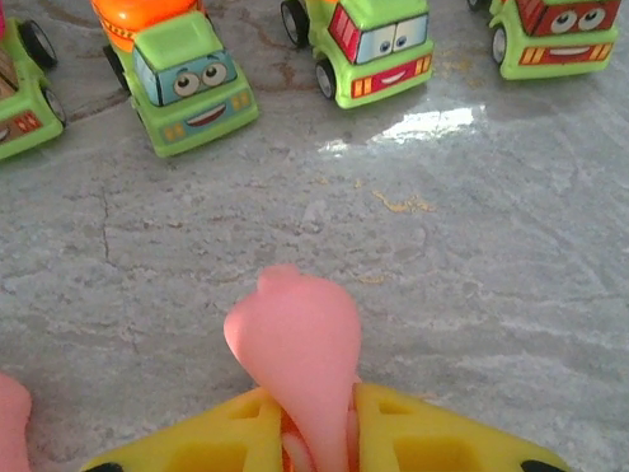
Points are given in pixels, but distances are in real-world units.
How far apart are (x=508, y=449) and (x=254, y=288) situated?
0.071m

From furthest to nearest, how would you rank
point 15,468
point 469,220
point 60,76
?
point 60,76 > point 469,220 > point 15,468

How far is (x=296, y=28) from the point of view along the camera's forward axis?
13.9 cm

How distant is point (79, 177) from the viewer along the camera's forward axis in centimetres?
13.5

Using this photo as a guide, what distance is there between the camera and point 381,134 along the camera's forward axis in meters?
0.137

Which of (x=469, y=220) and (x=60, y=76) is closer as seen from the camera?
(x=469, y=220)

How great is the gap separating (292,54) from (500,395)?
4.26 inches

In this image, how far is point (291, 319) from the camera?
8.7cm

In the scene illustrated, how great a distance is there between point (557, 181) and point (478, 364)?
0.176 ft

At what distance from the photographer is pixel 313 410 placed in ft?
0.264

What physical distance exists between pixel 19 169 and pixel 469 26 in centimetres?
13.7

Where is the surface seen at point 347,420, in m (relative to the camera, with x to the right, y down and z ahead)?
(0.006, 0.031, 0.083)

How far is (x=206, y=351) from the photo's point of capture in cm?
11.8

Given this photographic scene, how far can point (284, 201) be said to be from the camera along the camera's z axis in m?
0.131

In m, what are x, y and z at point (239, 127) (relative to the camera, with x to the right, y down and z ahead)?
(-0.021, -0.030, 0.139)

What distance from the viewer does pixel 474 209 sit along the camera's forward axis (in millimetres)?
128

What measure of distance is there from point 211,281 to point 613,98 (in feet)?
0.400

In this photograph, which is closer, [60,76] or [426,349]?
[426,349]

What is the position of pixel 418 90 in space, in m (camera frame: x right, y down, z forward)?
(0.030, -0.042, 0.141)

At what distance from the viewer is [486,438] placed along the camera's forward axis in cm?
7.0

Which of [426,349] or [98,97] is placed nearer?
[426,349]

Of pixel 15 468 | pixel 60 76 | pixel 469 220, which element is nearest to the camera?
pixel 15 468

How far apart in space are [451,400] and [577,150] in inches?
2.96
